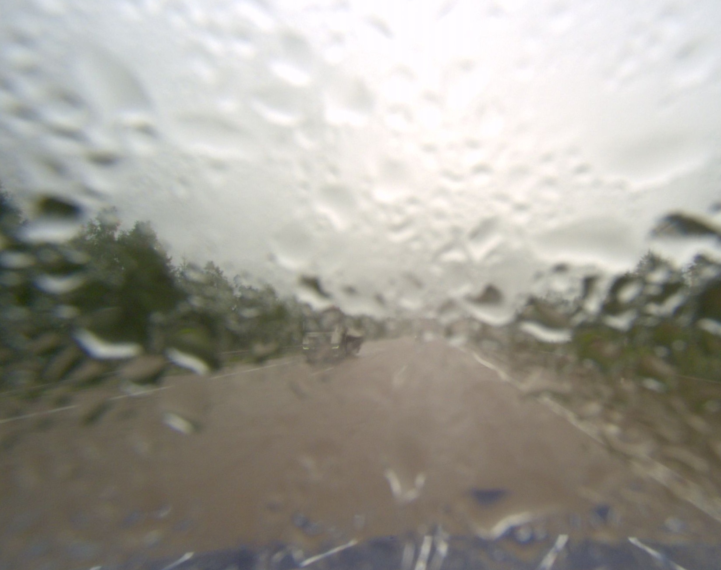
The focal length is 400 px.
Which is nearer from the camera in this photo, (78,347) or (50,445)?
(50,445)

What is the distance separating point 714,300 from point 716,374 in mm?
82158

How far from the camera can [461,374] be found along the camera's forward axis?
14.3 metres

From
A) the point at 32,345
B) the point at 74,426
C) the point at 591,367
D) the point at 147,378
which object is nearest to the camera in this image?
the point at 591,367

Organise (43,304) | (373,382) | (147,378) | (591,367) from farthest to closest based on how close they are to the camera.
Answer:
(43,304) → (147,378) → (373,382) → (591,367)

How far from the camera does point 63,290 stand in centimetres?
3388

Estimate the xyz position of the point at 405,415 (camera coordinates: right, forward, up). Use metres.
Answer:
(0.90, 7.38, -2.52)

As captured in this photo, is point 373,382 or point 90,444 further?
point 373,382

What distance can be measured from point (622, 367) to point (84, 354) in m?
42.7

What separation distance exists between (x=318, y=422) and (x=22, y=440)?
5.11 meters

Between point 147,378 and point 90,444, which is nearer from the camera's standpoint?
point 90,444

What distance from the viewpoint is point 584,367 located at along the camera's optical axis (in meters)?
8.21

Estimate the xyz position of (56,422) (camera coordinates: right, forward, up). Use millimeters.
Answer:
(-6354, 9525, -3033)

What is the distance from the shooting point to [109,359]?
133 ft

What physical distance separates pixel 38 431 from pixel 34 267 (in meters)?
29.3

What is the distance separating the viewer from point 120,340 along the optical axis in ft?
124

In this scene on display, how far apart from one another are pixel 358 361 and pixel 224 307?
32364 mm

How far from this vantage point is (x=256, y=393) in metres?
12.1

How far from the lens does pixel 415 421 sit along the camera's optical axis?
706 centimetres

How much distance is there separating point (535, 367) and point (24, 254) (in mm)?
34791

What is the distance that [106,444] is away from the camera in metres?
7.15

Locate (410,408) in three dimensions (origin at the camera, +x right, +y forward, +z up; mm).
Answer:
(1136, 8393, -2703)

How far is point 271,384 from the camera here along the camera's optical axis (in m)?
14.5
